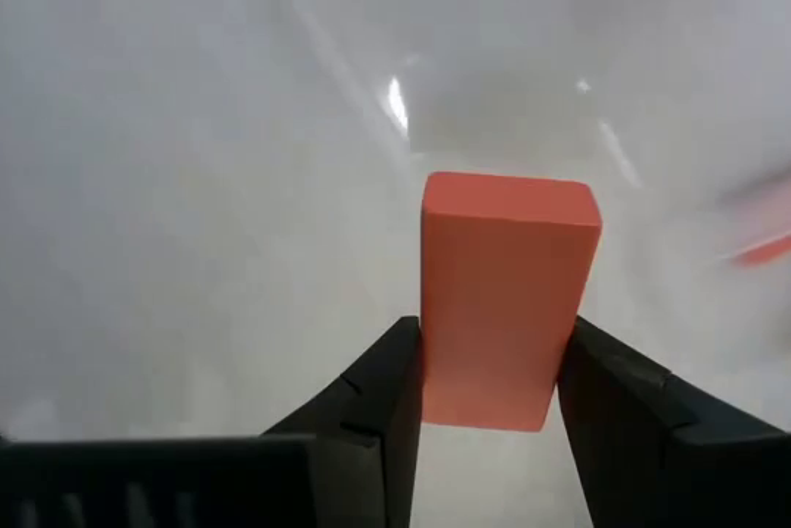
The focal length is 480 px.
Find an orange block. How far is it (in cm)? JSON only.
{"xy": [510, 228], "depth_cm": 7.9}
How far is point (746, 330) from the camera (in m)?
0.275
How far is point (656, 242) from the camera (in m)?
0.262
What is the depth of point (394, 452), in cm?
6.9
